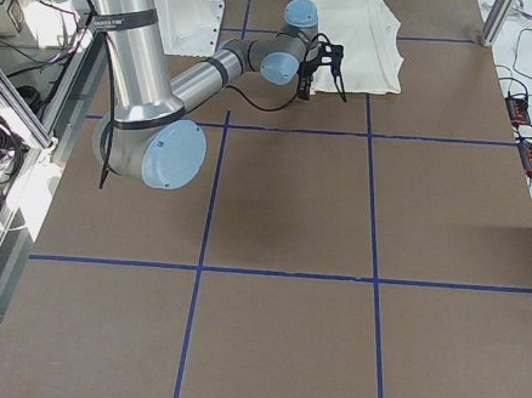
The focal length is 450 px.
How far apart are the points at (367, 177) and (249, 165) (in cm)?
30.8
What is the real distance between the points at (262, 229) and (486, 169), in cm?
60.2
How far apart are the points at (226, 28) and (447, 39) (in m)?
0.722
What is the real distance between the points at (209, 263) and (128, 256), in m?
0.189
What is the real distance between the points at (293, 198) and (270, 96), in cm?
34.0
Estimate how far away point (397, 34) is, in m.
1.462
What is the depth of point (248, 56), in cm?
103.0
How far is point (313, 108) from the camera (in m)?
1.289
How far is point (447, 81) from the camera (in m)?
1.351
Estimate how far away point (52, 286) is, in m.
0.992
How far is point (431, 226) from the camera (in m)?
1.079
